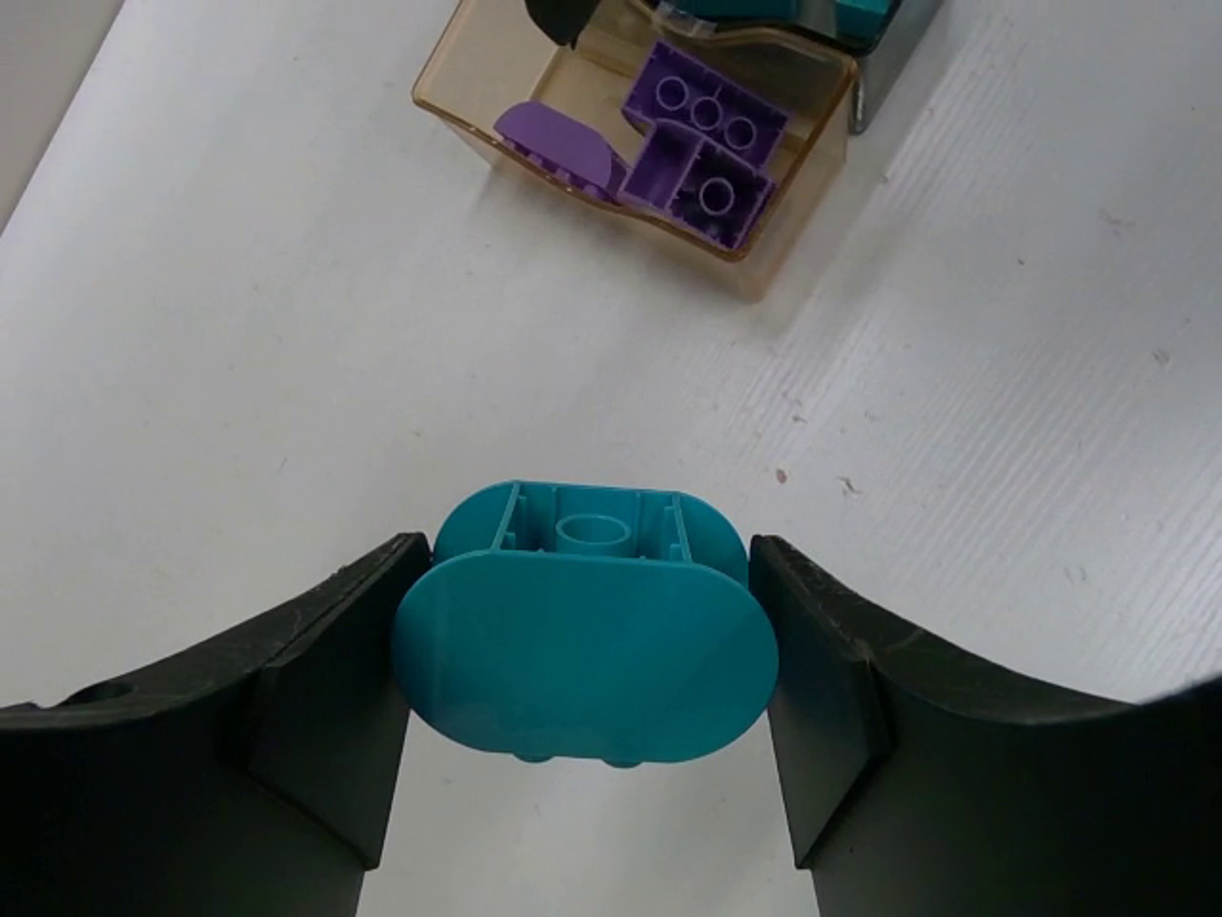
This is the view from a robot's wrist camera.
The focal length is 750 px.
The teal lego seen at [583, 621] has a width of 2.3 inches.
The distance from the amber bin seen at [493, 62] to the teal lego seen at [583, 621] is 11.7 inches.
